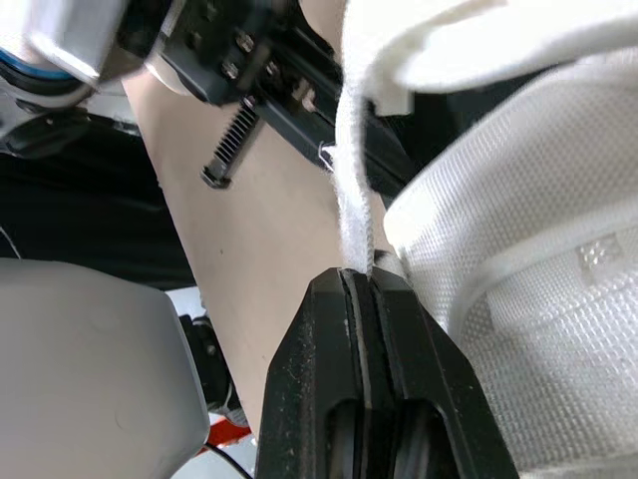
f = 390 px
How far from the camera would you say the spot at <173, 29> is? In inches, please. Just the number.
4.9
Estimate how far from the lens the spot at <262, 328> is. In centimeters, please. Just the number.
25.0
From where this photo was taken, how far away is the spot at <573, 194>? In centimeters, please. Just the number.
8.1
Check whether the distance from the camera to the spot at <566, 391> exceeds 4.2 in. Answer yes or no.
No
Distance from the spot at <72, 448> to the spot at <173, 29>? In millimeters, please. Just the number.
225
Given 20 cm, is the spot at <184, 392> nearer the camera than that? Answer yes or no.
No
